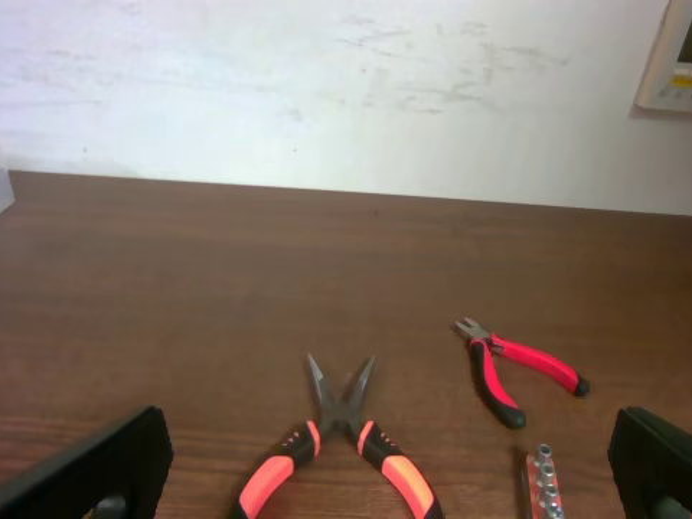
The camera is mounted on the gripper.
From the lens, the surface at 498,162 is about 60.0 centimeters away.
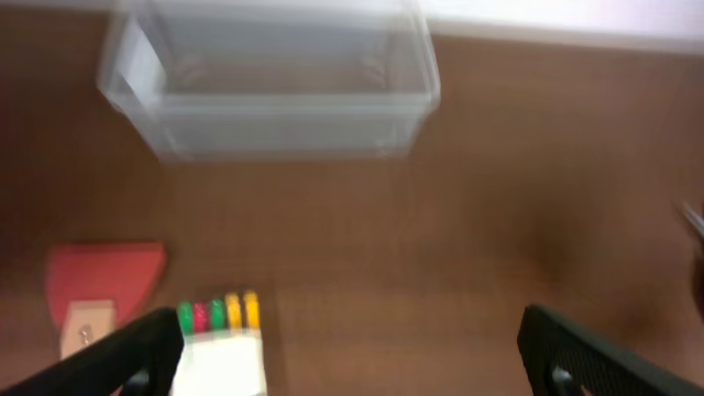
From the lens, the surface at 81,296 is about 30.9 centimeters away.
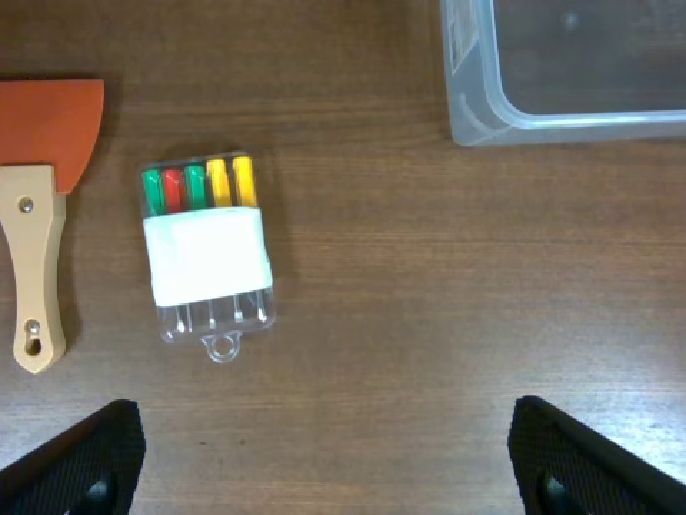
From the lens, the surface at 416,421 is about 31.3 centimeters away.
